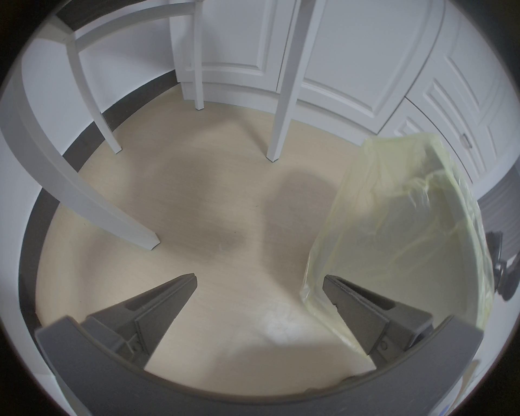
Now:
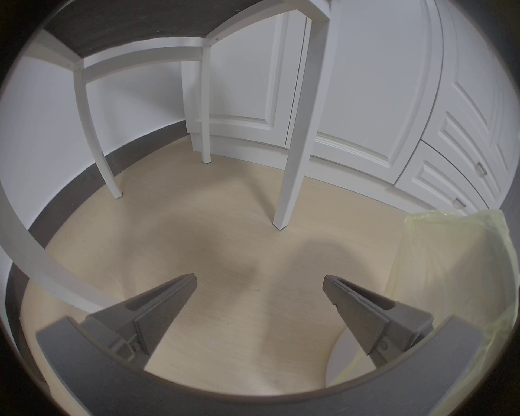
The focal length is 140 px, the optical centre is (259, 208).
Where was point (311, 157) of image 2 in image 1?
[300, 102]
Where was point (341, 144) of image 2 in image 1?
[329, 91]
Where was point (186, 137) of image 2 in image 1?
[176, 86]
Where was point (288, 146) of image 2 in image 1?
[279, 91]
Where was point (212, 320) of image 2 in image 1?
[221, 230]
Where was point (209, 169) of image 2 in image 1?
[203, 115]
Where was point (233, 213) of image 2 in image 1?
[231, 149]
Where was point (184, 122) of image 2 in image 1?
[173, 72]
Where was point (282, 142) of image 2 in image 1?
[274, 87]
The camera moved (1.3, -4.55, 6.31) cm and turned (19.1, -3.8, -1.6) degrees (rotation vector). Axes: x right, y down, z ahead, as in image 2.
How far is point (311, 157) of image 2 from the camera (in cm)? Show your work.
Same point in image 1: (300, 102)
Lens distortion: too large to triangulate
Depth: about 42.6 cm
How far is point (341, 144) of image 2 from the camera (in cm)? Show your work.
Same point in image 1: (329, 91)
Lens distortion: too large to triangulate
Depth: about 36.1 cm
